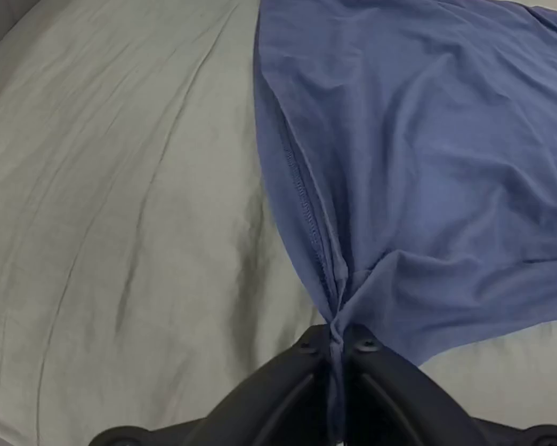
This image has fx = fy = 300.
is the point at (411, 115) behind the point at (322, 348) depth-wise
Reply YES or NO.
YES

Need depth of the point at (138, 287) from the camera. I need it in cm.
18.2 cm

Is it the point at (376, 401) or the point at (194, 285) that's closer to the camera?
the point at (376, 401)

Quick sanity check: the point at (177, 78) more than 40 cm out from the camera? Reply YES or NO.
NO

